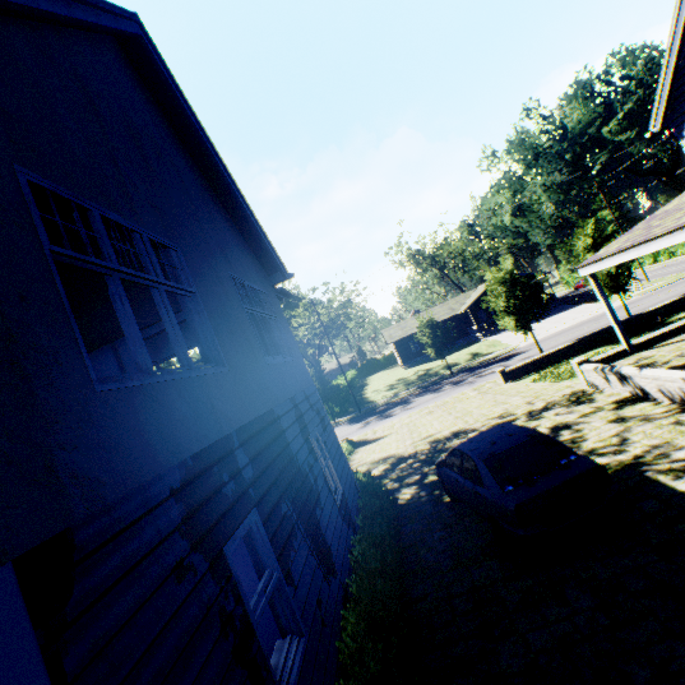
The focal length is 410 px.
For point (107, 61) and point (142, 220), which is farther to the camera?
point (107, 61)

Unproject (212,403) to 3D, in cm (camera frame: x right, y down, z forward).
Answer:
(-163, 75, 505)

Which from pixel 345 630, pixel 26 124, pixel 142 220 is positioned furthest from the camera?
pixel 345 630

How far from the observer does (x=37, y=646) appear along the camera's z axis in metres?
2.04

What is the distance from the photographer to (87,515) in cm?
263

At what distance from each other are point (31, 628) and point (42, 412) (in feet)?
3.88

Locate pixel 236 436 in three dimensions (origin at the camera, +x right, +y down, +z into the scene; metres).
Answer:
(-1.39, 1.22, 5.34)

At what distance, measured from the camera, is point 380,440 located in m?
23.6

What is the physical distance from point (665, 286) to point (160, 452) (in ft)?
146

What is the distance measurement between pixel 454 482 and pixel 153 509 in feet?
24.0

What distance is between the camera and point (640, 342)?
14.6m

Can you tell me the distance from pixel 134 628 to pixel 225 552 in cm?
135

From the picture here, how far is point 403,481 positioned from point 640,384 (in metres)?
7.24

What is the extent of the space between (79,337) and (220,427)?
218 centimetres

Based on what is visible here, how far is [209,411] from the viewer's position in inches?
193

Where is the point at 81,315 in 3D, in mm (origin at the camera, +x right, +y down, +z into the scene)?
(-7592, -791, 11468)

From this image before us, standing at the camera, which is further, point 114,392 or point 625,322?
point 625,322

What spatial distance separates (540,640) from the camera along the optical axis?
5.53 m

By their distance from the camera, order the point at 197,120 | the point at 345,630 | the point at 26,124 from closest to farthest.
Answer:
the point at 26,124 < the point at 345,630 < the point at 197,120

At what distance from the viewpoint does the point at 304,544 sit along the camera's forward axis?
6.10 meters

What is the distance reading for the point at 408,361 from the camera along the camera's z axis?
5692cm

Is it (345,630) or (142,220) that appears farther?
(345,630)

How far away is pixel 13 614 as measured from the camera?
1984 mm
